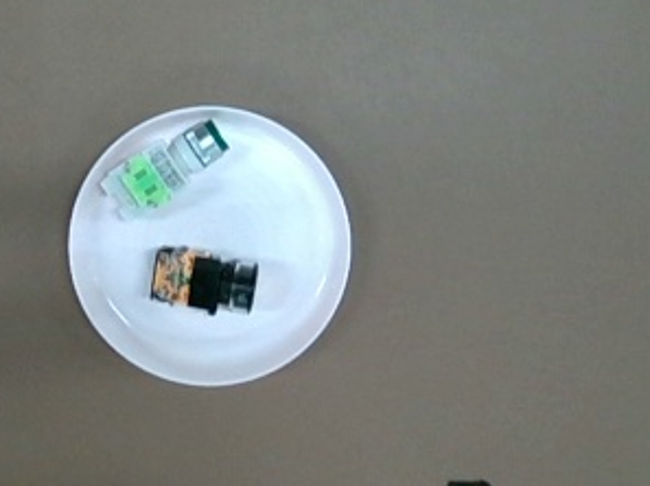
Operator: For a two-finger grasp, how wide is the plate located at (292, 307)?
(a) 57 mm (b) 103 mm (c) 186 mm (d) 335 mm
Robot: c
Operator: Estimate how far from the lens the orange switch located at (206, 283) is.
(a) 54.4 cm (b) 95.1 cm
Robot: a
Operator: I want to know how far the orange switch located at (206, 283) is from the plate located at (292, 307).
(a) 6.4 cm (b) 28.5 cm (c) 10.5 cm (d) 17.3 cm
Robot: a
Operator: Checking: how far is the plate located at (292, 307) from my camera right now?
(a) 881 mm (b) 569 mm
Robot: b
